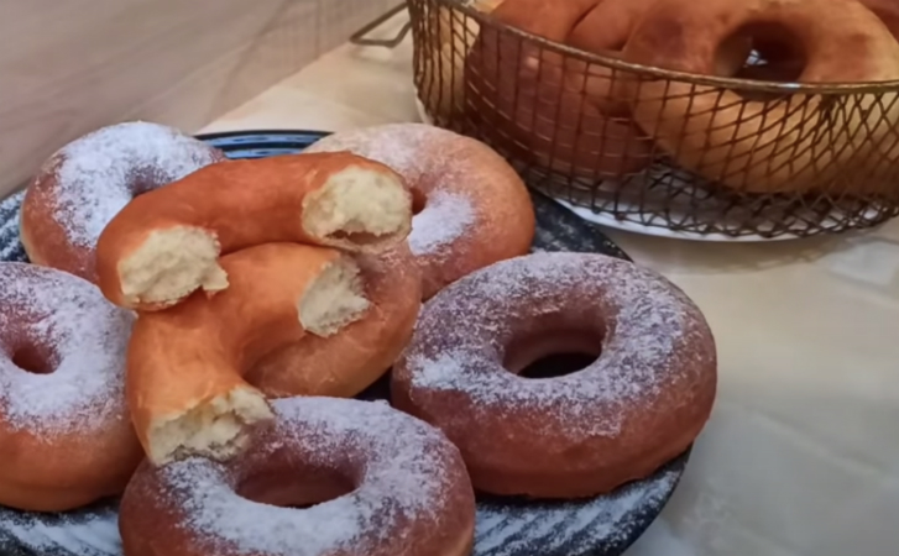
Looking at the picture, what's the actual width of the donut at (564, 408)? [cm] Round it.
9

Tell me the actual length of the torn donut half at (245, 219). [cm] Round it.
9

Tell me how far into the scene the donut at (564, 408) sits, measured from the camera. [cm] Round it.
48

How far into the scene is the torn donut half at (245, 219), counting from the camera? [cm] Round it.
48

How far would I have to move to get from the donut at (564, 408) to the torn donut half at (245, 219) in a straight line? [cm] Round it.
11

